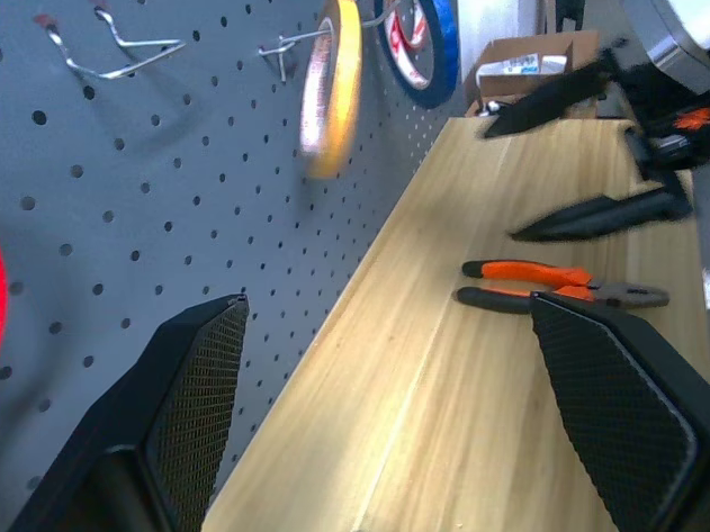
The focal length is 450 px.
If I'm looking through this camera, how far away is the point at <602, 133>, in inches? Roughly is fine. 22 in
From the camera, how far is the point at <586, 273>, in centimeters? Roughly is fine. 36 cm
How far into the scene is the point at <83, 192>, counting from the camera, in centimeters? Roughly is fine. 18 cm
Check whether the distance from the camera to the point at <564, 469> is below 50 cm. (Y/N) Y
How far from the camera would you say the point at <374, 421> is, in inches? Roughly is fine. 12 in
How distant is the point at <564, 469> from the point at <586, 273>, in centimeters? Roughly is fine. 16 cm
